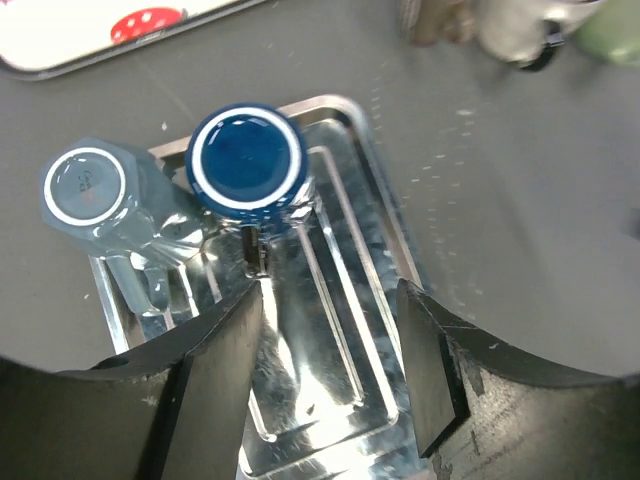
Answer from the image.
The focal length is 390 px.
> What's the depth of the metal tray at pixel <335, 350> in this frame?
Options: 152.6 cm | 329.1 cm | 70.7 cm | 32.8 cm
32.8 cm
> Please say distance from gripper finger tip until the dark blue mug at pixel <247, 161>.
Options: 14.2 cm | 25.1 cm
14.2 cm
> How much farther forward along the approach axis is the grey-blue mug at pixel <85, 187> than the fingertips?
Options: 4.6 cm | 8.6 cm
8.6 cm
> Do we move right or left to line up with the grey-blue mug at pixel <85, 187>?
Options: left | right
left
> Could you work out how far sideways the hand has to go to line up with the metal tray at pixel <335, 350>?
0.7 cm right
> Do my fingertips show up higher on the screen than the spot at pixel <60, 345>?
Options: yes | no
yes
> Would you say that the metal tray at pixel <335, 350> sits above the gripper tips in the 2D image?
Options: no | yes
no
